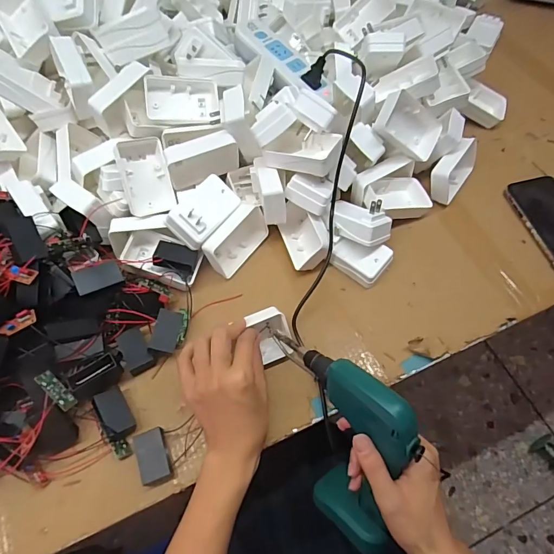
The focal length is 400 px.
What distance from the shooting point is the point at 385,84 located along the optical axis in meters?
0.606

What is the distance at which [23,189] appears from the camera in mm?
482

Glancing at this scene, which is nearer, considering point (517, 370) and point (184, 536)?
point (184, 536)

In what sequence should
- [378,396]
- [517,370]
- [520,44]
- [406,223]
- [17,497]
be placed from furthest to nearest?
[517,370]
[520,44]
[406,223]
[17,497]
[378,396]

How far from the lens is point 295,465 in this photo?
538 millimetres

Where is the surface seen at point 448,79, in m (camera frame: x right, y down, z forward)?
(0.245, -0.282, 0.575)

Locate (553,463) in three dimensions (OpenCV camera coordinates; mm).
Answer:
(727, 492, 1061)

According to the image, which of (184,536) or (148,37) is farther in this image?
(148,37)

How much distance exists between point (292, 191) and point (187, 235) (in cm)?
13.8

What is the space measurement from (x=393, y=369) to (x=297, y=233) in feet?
0.696

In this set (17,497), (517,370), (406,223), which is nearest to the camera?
(17,497)

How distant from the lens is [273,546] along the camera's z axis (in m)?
0.506

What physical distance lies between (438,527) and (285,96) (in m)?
0.516

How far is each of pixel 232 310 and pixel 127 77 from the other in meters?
0.310

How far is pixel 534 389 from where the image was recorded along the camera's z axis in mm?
1157

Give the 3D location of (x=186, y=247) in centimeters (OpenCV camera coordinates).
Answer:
(-11.4, -3.6, 50.6)

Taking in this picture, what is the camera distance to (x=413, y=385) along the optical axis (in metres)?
1.174

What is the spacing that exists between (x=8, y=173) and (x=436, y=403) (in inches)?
45.09

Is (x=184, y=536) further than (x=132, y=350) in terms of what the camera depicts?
No

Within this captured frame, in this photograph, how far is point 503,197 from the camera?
1.864 feet

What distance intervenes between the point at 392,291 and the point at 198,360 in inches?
10.31

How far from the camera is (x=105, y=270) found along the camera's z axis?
0.449 metres

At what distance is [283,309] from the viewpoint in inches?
19.77
